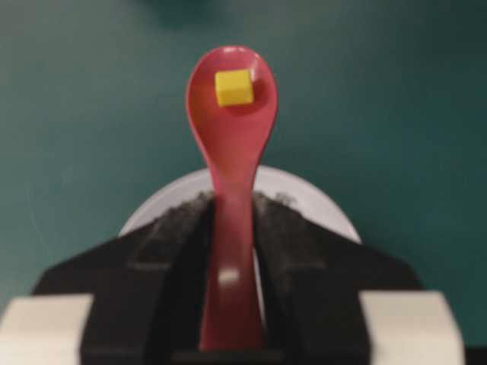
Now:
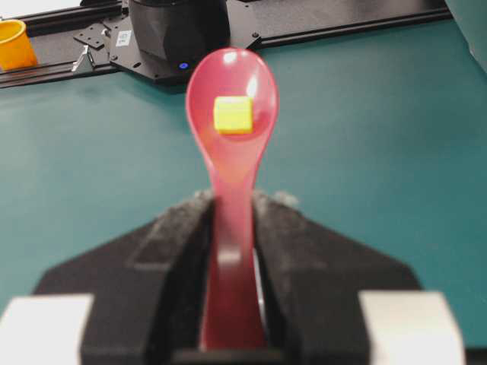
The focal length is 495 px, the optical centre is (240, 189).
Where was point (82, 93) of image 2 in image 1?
out of view
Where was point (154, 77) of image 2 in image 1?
out of view
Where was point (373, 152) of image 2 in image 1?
[391, 50]
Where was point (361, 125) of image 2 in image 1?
[377, 16]
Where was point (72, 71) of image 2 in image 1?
out of view
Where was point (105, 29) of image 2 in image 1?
out of view
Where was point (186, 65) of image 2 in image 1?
out of view
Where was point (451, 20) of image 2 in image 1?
out of view
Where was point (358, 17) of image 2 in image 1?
out of view
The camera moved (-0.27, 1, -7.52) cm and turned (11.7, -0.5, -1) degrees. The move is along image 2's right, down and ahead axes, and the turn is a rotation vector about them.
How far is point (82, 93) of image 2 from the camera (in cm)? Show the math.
Match in image 1: out of view, so can't triangulate
Depth by eye ≈ 63.4 cm
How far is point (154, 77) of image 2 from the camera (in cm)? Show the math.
Match in image 1: out of view, so can't triangulate
Depth by eye ≈ 60.1 cm
